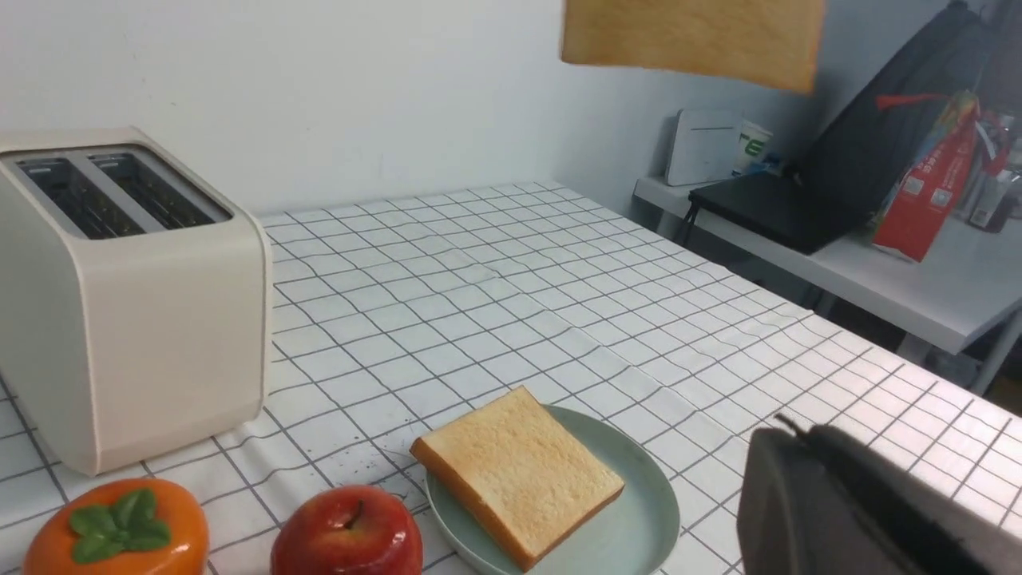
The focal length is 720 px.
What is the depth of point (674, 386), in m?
0.700
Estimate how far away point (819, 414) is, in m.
0.713
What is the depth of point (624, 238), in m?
1.033
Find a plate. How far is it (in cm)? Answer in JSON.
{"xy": [623, 541], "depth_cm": 50.0}
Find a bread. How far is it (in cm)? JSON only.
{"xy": [509, 461], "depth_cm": 50.4}
